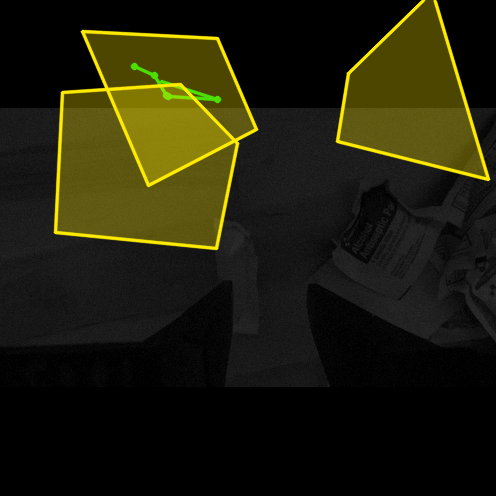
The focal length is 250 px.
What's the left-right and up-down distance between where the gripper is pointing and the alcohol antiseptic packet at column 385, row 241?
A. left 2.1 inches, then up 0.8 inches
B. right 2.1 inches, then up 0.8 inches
B

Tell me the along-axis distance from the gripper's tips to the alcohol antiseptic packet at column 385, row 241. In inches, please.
0.5 inches

